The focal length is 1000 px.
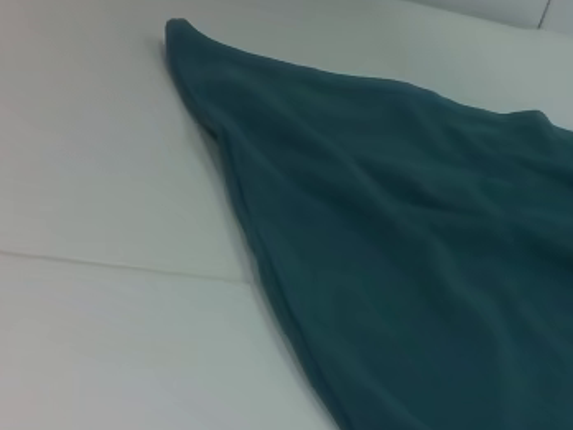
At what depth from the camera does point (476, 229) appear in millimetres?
482

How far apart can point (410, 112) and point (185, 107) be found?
0.15m

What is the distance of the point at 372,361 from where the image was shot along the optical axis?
35.0 cm

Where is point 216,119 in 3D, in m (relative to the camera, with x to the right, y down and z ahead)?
(-0.035, -0.048, 0.516)

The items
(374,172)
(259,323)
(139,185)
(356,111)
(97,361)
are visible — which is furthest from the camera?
(356,111)

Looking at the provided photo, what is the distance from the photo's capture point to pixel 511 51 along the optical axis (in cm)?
88.8

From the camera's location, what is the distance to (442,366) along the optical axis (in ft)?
1.18

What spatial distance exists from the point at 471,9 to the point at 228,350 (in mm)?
727

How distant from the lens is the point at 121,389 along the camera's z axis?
30.7 centimetres

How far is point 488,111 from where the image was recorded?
67.9 centimetres

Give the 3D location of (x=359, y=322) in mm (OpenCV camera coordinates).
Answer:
(27, 40, 372)

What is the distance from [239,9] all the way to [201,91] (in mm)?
224

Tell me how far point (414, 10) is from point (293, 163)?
474 mm

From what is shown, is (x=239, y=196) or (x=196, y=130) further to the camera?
(x=196, y=130)

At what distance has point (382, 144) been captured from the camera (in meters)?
0.56

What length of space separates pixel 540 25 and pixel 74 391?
32.47 inches

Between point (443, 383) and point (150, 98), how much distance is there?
26.3cm

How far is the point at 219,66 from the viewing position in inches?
23.12

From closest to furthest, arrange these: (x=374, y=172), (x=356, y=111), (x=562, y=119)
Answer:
(x=374, y=172), (x=356, y=111), (x=562, y=119)

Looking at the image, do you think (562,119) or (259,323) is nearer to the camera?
(259,323)

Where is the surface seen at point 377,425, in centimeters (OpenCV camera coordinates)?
(2.9, 6.8, 32.1)

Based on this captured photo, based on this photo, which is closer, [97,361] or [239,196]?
[97,361]

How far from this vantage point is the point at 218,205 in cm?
44.6
